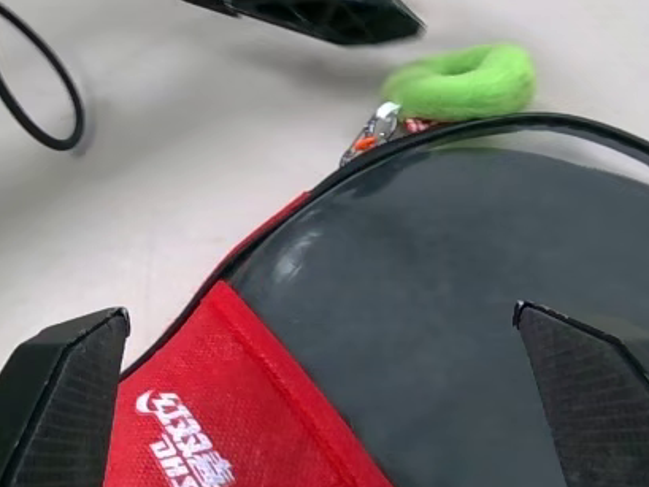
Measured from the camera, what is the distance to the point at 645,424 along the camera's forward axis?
75mm

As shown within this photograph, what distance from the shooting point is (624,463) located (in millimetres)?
78

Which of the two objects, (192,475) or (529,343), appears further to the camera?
(192,475)

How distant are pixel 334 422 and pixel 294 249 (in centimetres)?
6.6

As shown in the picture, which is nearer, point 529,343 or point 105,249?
point 529,343

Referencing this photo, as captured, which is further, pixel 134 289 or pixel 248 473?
pixel 134 289

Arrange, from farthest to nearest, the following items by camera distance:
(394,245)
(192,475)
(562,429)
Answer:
(394,245)
(192,475)
(562,429)

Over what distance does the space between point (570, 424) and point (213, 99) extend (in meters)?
0.25

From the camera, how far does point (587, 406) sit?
0.09 m

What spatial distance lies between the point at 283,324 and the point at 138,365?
47mm

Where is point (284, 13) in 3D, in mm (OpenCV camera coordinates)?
(-17, -93, 258)

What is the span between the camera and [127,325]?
10.6cm

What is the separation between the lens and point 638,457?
7.6cm

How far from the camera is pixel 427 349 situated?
0.19m

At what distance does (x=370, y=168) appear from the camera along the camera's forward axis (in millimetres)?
234

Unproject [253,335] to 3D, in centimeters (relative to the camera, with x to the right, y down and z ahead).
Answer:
(-2.2, 2.8, 18.6)

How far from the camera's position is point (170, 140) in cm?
29.5

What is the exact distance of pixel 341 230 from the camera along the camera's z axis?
220 mm

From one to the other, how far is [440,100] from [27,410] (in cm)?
22.4

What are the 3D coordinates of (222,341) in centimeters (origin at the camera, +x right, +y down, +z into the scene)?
(-3.1, 3.0, 18.6)

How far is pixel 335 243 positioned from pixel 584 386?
134mm

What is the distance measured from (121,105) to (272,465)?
21.4cm

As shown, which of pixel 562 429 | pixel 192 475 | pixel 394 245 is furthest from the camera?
pixel 394 245
